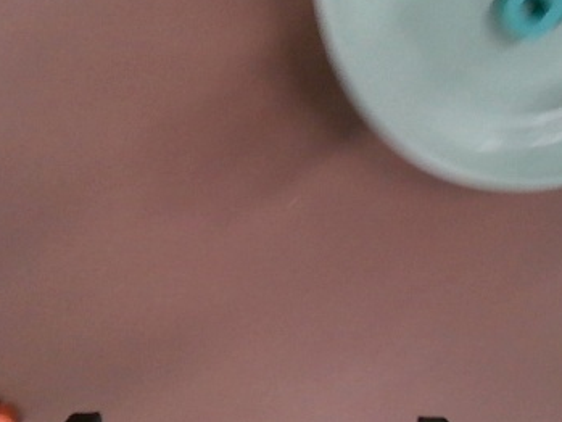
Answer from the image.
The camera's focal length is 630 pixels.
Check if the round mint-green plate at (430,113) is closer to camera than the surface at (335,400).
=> yep
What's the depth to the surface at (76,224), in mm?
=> Roughly 266 millimetres from the viewpoint.
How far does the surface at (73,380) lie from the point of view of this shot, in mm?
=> Close to 311 millimetres.
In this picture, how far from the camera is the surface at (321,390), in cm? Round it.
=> That's 34 centimetres.
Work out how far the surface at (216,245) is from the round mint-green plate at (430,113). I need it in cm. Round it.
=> Just about 11 centimetres.
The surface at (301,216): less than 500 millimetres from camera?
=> yep
